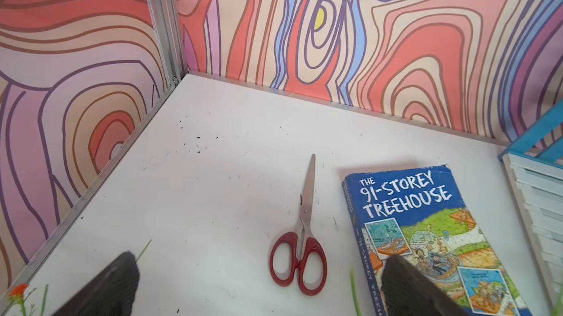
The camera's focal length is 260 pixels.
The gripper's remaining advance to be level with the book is 158 millimetres.
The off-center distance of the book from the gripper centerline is 182 millimetres right.
